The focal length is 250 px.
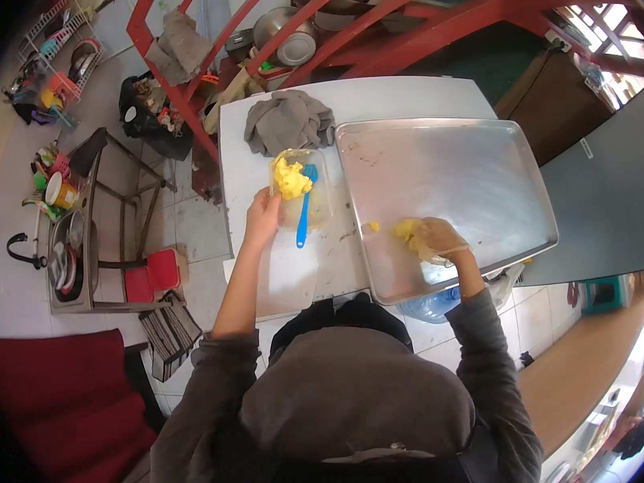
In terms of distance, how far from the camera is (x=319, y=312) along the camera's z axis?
46.95 inches

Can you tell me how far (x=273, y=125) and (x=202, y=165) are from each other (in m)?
0.958

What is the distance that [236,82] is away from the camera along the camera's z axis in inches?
22.87

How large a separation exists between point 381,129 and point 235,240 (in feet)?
1.345

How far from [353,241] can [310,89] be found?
39.4 cm

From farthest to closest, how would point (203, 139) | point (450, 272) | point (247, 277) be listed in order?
point (203, 139) > point (450, 272) > point (247, 277)

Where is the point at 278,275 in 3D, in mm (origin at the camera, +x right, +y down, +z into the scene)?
(-83, 65, 471)

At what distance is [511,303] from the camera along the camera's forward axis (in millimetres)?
1237

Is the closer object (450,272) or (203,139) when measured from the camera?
(450,272)

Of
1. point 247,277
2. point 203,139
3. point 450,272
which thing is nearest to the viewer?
point 247,277

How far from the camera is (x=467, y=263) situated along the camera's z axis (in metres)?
0.356

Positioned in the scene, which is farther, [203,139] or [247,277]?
[203,139]

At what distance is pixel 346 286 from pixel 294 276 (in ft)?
0.332

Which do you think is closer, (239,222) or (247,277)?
(247,277)

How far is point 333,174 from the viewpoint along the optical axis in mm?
517

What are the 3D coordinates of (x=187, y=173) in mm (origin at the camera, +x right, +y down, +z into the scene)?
(-865, -422, 1371)

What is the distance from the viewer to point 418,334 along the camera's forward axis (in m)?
1.250

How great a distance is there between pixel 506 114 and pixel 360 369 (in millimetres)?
1326

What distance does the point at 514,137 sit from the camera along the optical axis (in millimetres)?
533

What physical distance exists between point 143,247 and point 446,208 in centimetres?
166.6

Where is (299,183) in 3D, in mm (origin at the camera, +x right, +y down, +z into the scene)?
(-42, -106, 446)

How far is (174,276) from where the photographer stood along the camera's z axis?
112.1 centimetres

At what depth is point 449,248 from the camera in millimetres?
378
